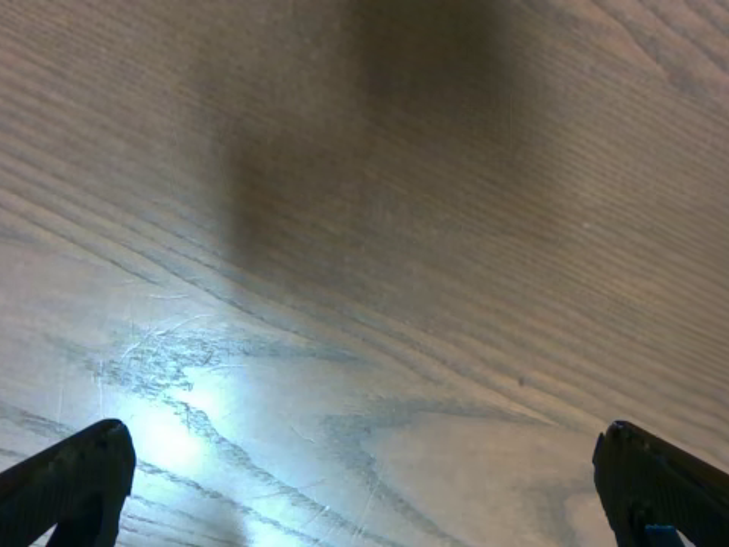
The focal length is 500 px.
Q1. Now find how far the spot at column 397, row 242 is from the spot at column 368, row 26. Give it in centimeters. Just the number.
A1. 9.7

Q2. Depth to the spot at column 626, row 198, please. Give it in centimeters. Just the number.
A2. 24.7

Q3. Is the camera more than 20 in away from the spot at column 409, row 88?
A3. No.

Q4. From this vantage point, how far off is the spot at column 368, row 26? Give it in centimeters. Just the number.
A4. 21.9

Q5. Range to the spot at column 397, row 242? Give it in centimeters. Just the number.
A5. 22.8

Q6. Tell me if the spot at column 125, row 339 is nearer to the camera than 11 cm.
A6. No.

